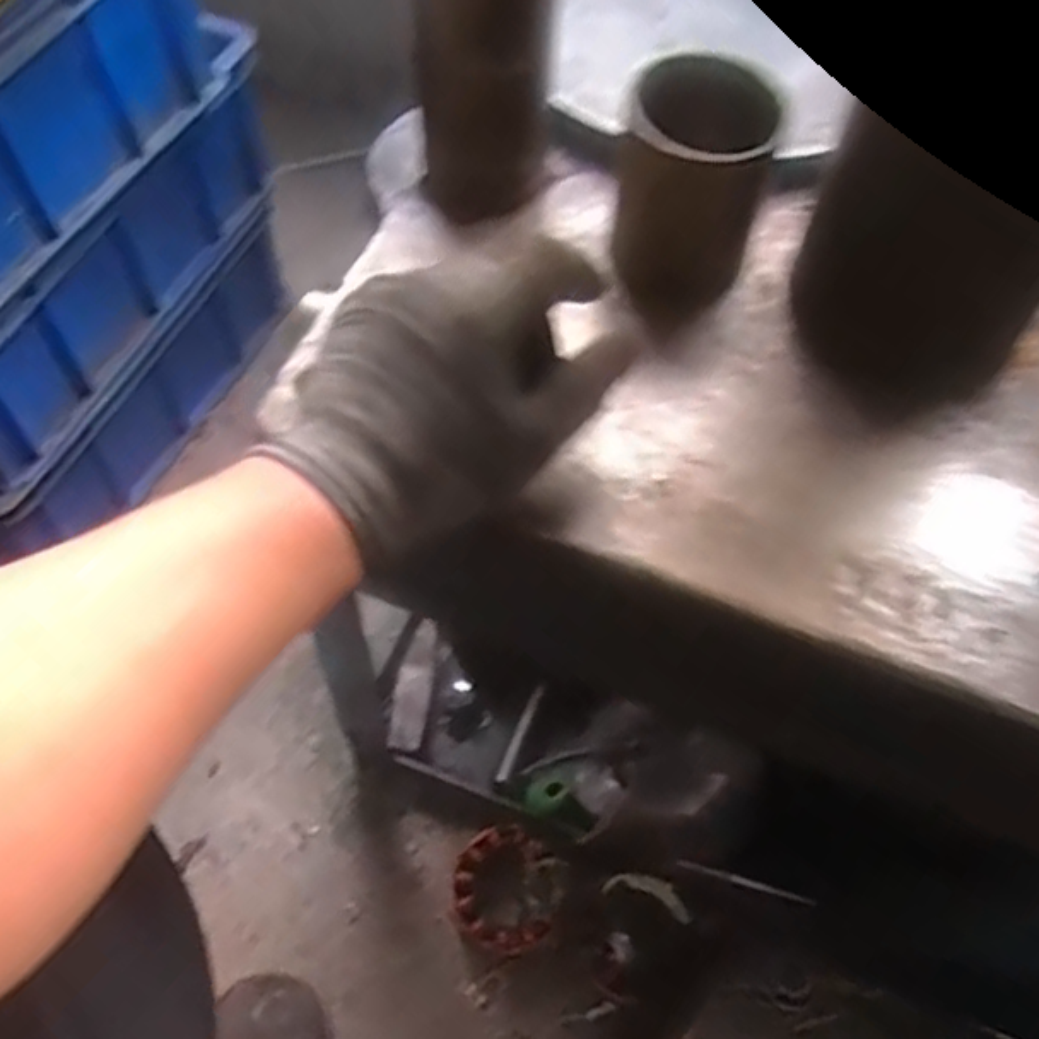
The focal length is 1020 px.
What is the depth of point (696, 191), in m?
0.426
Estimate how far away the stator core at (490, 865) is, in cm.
74.7
